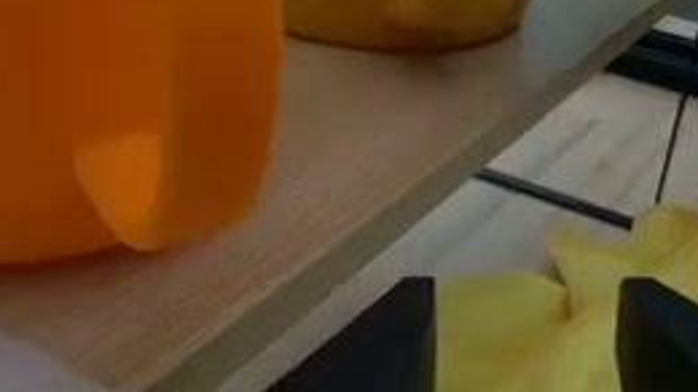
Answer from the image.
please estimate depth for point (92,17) The camera is 0.126 m from point (92,17).
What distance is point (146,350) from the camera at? Somewhere near 0.136 m.
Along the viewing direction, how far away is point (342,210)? Maybe 0.174 m.
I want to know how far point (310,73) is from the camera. 0.229 m, roughly.
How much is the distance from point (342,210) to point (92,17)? 0.065 m
